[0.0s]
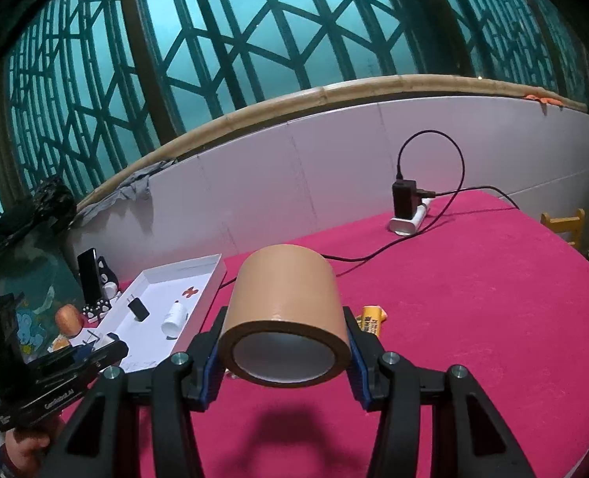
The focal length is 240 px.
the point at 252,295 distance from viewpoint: 84 mm
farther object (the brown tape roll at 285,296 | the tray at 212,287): the tray
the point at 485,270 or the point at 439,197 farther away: the point at 439,197
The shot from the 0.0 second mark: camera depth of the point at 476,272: 285 mm
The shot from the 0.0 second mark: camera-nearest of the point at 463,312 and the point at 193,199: the point at 463,312
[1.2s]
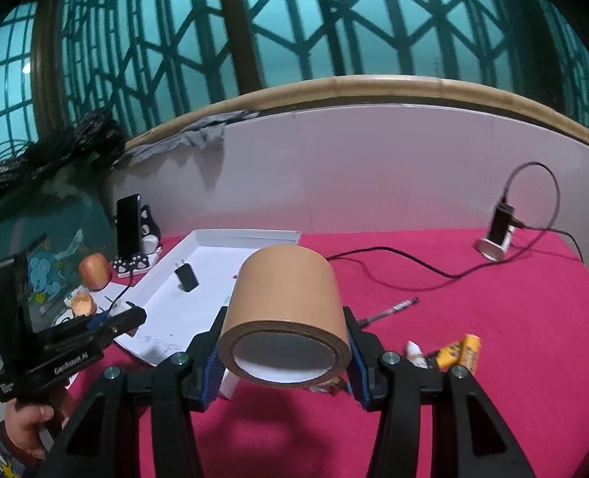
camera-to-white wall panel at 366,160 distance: 409 mm
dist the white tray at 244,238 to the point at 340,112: 304 mm
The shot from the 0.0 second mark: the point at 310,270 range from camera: 94 mm
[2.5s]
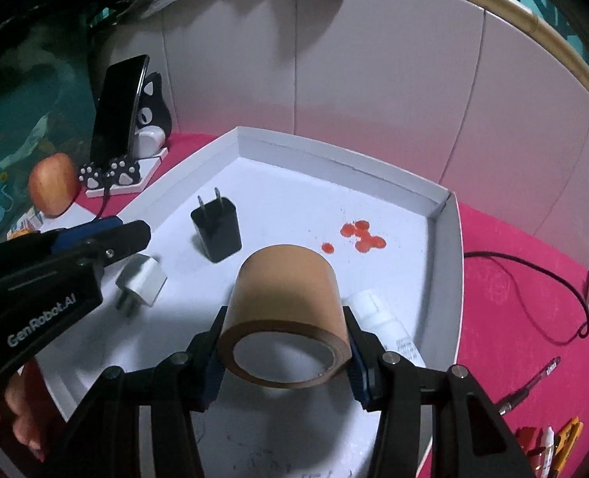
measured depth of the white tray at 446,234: 183 mm
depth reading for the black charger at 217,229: 159 mm
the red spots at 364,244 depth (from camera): 200 mm
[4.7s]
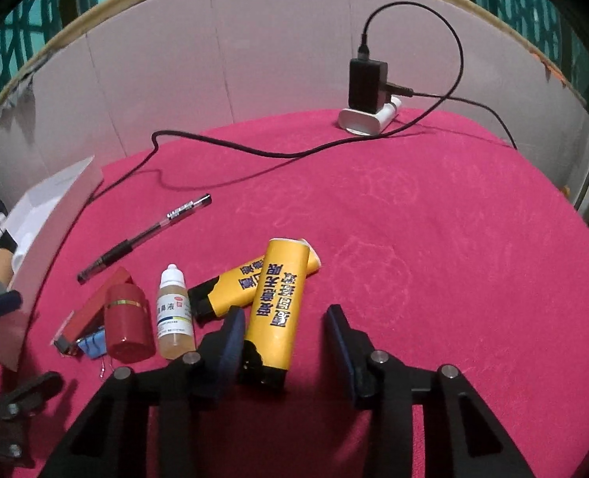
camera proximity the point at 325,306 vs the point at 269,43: the point at 325,306
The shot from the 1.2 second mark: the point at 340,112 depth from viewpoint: 373 mm
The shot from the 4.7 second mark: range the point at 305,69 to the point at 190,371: 377 mm
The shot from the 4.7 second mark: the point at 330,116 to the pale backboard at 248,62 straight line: 145 mm
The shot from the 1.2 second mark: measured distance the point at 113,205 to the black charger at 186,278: 435 mm
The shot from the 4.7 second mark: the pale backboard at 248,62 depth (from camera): 272 mm
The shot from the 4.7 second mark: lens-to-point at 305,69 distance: 295 mm
